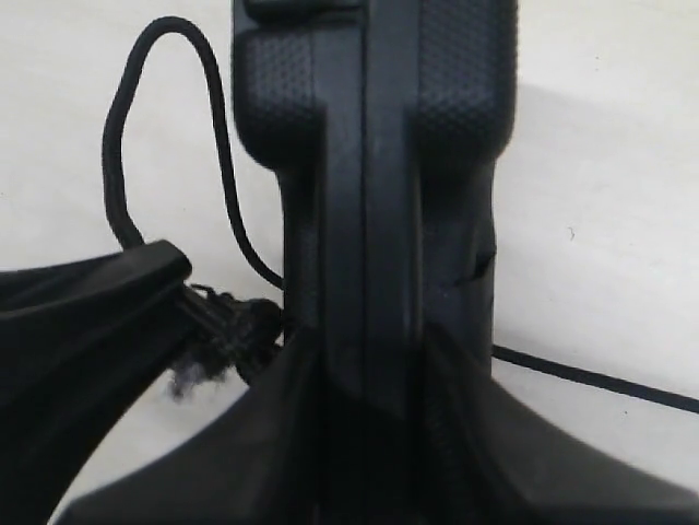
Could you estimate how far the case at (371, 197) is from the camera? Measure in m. 0.102 m
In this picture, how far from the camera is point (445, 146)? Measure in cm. 10.5 cm
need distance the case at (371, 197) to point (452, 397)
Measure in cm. 3.9 cm
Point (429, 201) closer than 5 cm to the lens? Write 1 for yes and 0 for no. 0
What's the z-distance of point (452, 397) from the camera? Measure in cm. 8.5 cm
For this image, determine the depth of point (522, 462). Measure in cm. 6.5 cm
